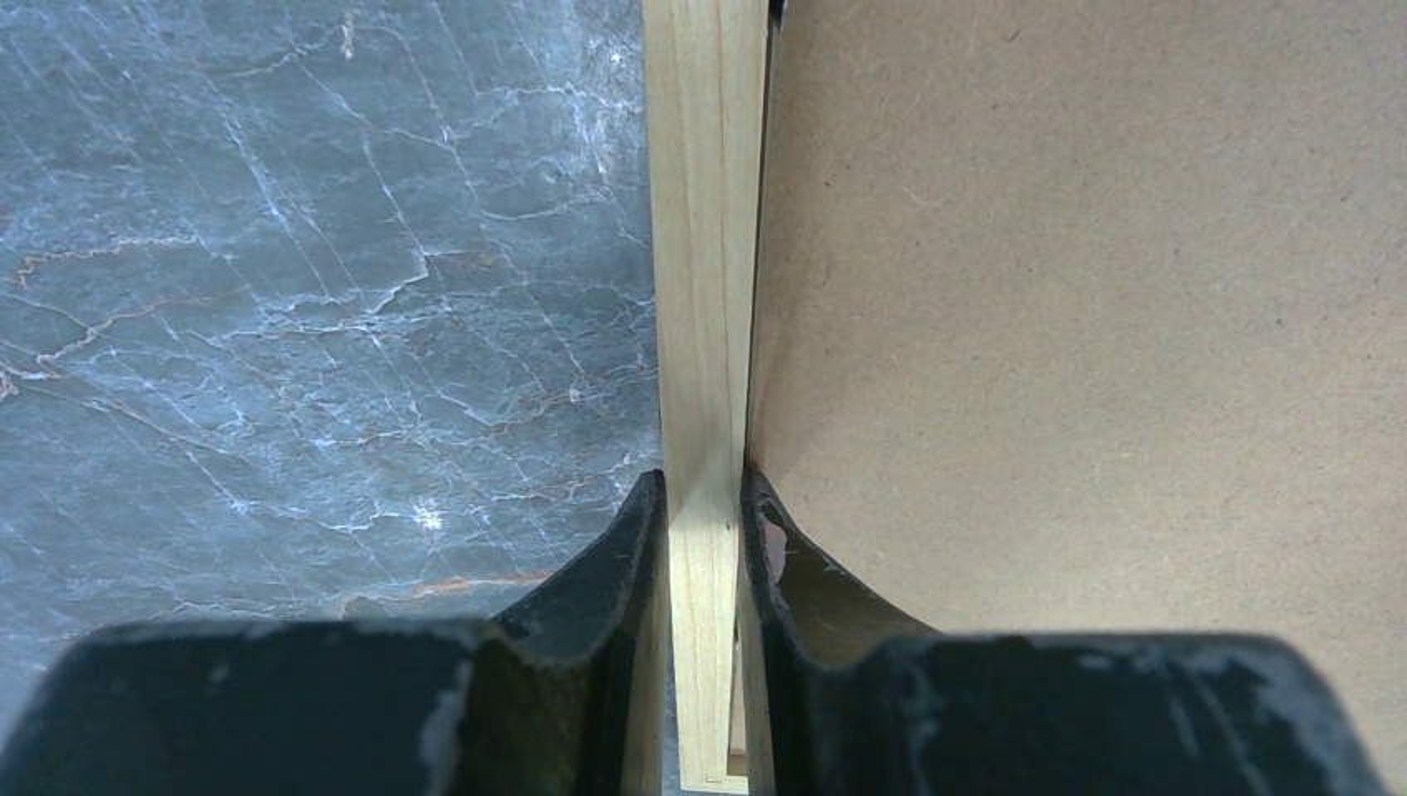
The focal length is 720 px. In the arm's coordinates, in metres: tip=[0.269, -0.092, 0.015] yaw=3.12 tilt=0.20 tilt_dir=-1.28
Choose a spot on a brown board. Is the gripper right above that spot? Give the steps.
Brown board: pixel (1077, 430)
Where the gripper would land: (705, 489)
Error right in the picture ≈ 0.071 m
Error up in the picture ≈ 0.020 m
Picture right, in the arm's axes = (cos(yaw), sin(yaw)) = (cos(3.12), sin(3.12)) = (-1.000, 0.022)
Picture up, in the arm's axes = (-sin(yaw), cos(yaw)) = (-0.022, -1.000)
Move = error right × picture right + error up × picture up = 0.071 × (-1.000, 0.022) + 0.020 × (-0.022, -1.000) = (-0.071, -0.018) m
New position = tip + move = (0.269, -0.092) + (-0.071, -0.018) = (0.198, -0.110) m
Distance to move = √((-0.071)² + (-0.018)²) = 0.073 m
Lined up (within 0.02 m)? 0.073 ≥ 0.02, so no
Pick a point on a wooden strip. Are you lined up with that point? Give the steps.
Wooden strip: pixel (701, 166)
Where the gripper would land: (705, 489)
Error right in the picture ≈ 0.001 m
Error up in the picture ≈ 0.069 m
Picture right, in the arm's axes = (cos(yaw), sin(yaw)) = (cos(3.12), sin(3.12)) = (-1.000, 0.022)
Picture up, in the arm's axes = (-sin(yaw), cos(yaw)) = (-0.022, -1.000)
Move = error right × picture right + error up × picture up = 0.001 × (-1.000, 0.022) + 0.069 × (-0.022, -1.000) = (-0.003, -0.069) m
New position = tip + move = (0.269, -0.092) + (-0.003, -0.069) = (0.266, -0.161) m
Distance to move = √((-0.003)² + (-0.069)²) = 0.069 m
Lined up (within 0.02 m)? 0.069 ≥ 0.02, so no
